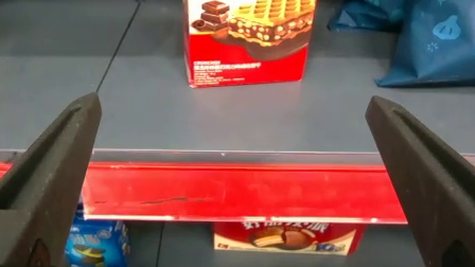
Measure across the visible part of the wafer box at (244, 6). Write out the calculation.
Physical span: about 11.2 cm
Opposite edges: (185, 6), (315, 6)
Span in pixels = 315 - 185 = 130 px
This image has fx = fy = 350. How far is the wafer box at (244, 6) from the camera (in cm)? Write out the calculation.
Depth = focal length * physical span / span in pixels = 350 * 11.2 / 130 = 30.2 cm
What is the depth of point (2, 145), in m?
0.28
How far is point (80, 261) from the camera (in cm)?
59.4
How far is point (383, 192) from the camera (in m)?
0.27
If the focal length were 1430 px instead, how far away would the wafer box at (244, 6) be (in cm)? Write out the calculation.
Depth = focal length * physical span / span in pixels = 1430 * 11.2 / 130 = 123.2 cm
